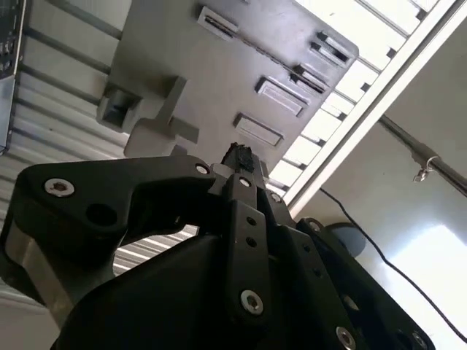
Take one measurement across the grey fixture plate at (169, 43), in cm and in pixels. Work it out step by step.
True span: about 23.5 cm
Edges: (111, 69), (332, 89)
Span in the image = sqrt((332 - 111)^2 + (89 - 69)^2) = 222 px
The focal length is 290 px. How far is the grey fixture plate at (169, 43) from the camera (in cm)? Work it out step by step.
Distance = focal length * true span / span in the image = 290 * 23.5 / 222 = 30.7 cm
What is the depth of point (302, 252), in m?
0.087
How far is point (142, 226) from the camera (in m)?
0.095
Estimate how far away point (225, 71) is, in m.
0.300
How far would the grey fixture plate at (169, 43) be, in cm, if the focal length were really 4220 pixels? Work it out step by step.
Distance = focal length * true span / span in the image = 4220 * 23.5 / 222 = 446.7 cm
